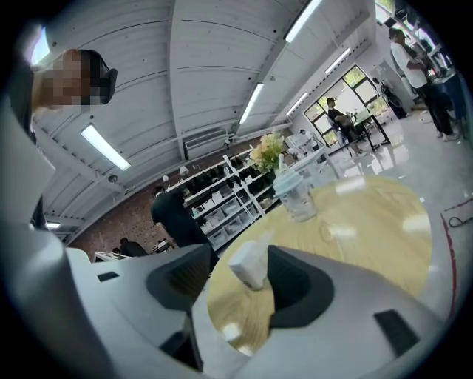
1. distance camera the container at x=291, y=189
29.1 centimetres
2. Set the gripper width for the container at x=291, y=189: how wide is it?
8.9 centimetres
